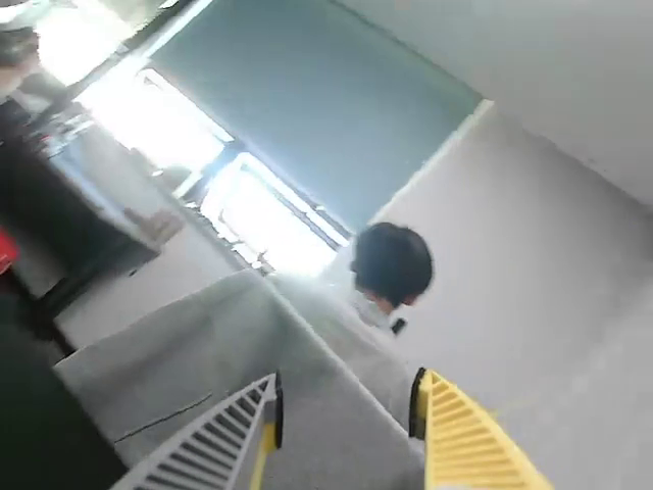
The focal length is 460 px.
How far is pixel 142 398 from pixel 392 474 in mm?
331

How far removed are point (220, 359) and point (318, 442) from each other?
0.537ft

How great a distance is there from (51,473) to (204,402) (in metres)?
0.256

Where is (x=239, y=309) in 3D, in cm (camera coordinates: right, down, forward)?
(-10.3, 9.3, 62.3)

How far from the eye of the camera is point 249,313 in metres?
0.623

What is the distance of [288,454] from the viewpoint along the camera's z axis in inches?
23.11

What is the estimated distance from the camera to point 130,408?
0.579 m

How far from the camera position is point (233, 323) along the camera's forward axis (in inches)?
24.37

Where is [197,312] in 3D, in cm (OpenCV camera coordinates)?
(-15.7, 9.6, 61.6)

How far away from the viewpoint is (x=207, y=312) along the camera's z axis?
0.617 m

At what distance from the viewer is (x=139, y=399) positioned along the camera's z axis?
0.583 meters

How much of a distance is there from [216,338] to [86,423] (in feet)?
0.675

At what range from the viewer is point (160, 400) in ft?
1.921

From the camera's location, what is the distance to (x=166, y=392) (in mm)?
589

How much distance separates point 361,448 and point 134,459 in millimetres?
280

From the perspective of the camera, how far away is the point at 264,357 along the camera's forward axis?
2.044 ft

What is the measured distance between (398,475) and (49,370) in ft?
1.408

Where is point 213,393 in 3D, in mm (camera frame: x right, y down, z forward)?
(-131, 196, 596)
